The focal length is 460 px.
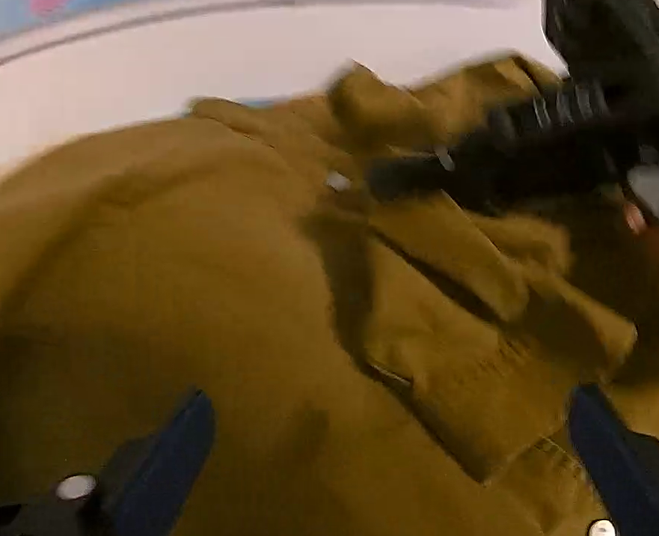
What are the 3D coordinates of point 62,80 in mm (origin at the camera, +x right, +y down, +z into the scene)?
(-216, -144, 298)

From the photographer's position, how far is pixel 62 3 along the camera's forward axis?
0.260m

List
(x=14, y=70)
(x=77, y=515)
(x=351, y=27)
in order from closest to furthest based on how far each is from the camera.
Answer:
(x=77, y=515) → (x=14, y=70) → (x=351, y=27)

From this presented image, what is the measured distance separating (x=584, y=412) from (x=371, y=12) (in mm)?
370

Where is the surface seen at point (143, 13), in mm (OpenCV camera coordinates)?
(-148, -191, 293)

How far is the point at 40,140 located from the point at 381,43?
31.0 cm

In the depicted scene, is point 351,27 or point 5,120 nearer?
point 5,120

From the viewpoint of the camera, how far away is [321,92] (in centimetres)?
38.9

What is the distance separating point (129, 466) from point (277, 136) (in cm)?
24.8

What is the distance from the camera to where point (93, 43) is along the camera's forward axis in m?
0.291

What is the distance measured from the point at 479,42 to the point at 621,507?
0.450 meters

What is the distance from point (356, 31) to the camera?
364 millimetres

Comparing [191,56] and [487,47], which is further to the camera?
[487,47]

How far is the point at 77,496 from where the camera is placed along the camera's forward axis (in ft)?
0.222

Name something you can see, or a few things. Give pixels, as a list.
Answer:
- olive button-up jacket (253,317)

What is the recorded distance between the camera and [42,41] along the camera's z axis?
27.1 cm

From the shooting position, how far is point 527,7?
397mm

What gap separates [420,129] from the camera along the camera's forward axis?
1.073 ft
